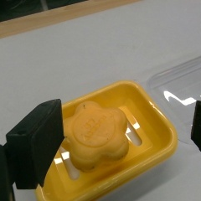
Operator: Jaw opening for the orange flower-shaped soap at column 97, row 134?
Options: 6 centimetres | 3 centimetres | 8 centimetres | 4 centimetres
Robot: 6 centimetres
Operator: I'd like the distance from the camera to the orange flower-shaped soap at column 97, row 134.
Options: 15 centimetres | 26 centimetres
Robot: 15 centimetres
